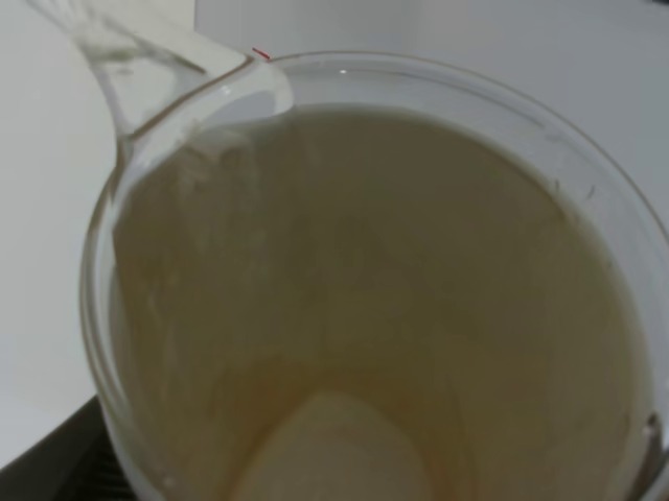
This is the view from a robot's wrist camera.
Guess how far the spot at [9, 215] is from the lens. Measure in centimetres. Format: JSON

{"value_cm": 28.2}

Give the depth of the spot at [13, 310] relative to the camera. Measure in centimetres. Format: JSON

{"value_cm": 30.0}

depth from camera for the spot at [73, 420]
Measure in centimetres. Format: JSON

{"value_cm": 9.0}

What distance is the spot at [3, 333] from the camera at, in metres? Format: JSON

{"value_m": 0.300}

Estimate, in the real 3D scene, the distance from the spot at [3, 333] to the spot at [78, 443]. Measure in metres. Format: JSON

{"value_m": 0.246}

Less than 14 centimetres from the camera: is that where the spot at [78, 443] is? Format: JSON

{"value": true}

